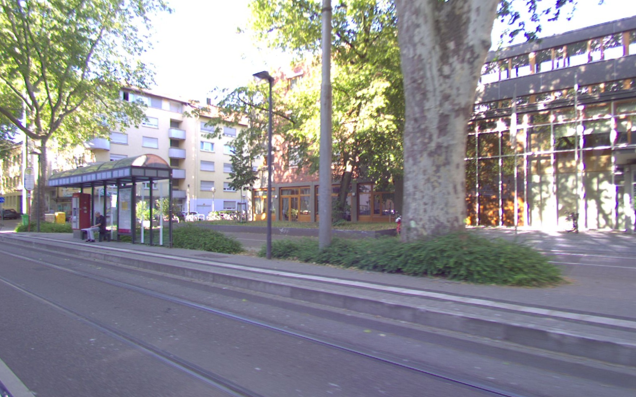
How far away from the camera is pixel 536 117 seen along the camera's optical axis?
24001mm

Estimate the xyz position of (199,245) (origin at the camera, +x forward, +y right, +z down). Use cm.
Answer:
(1221, -388, 148)

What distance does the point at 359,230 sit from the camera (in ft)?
59.6

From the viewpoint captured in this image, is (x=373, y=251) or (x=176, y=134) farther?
(x=176, y=134)

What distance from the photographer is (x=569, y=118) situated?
74.4 feet

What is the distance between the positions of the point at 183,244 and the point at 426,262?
853 cm

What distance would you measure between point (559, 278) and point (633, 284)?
1.56 metres

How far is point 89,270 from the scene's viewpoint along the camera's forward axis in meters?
9.38

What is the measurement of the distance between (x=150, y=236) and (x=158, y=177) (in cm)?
337

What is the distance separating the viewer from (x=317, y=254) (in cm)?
874

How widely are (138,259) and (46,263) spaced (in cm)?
430

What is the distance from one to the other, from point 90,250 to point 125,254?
2.12 m

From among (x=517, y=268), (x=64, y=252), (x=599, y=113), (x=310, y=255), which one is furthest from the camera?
(x=599, y=113)

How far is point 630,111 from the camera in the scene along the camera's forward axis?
68.2 feet

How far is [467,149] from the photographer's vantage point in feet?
22.9

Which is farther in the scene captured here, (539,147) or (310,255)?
(539,147)

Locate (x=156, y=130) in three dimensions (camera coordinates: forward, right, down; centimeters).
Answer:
(5048, -2189, -900)

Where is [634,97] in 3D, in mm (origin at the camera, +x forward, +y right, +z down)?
(20706, 16372, -5110)

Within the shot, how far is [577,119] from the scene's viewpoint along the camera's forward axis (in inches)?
874

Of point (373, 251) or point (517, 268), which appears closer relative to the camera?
point (517, 268)

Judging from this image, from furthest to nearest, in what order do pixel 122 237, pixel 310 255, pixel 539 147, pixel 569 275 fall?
1. pixel 539 147
2. pixel 122 237
3. pixel 310 255
4. pixel 569 275

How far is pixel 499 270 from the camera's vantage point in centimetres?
641

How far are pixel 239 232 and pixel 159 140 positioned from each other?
3463 centimetres
